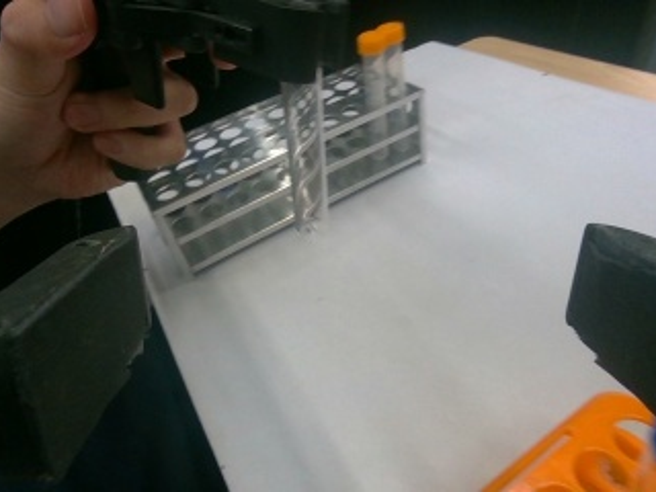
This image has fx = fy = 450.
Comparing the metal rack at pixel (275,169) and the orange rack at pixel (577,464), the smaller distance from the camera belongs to the orange rack.
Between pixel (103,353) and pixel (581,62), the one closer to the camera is pixel (103,353).
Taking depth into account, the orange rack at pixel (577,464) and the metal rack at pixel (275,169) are 28.1 centimeters apart.
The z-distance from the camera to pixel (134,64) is 17.0 centimeters.
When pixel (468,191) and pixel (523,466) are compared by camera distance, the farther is pixel (468,191).
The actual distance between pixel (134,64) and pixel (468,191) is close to 28.9 centimeters.
